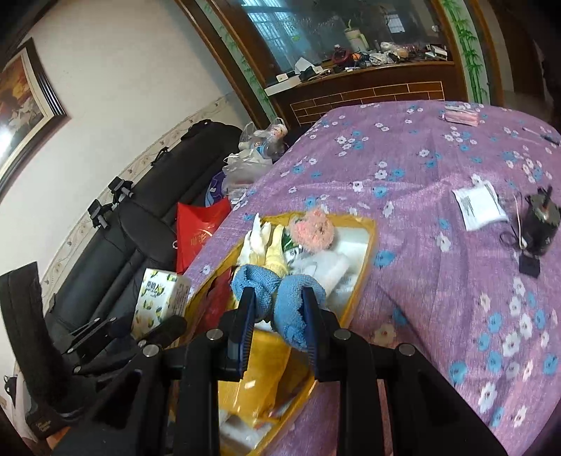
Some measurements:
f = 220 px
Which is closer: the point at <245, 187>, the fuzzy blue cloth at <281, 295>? That's the fuzzy blue cloth at <281, 295>.
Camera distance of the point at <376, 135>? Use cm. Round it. It's roughly 43 centimetres from the lens.
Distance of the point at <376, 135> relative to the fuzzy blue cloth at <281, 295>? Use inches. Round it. The distance is about 19 inches.
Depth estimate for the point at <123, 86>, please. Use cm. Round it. Close to 88 centimetres.
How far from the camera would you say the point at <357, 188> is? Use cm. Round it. About 33 centimetres.
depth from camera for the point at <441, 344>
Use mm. Estimated at 137 millimetres.
